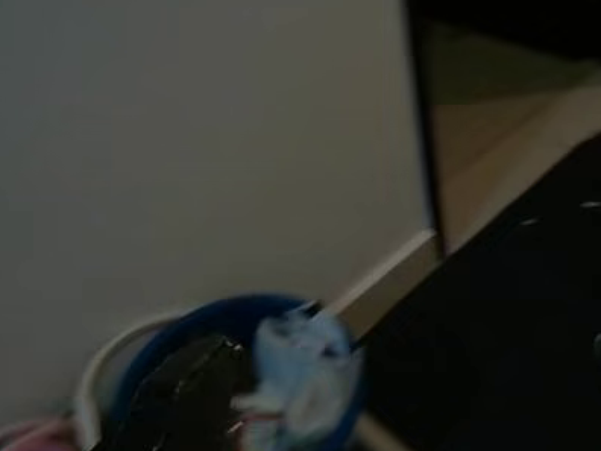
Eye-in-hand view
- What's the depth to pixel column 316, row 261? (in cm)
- 91.9 cm
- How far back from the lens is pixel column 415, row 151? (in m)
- 0.958 m
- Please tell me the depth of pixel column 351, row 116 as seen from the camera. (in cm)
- 85.6 cm
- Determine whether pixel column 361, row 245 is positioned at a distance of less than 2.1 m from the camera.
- yes
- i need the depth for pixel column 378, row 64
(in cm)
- 85.6 cm
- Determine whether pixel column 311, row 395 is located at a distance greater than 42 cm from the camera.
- yes
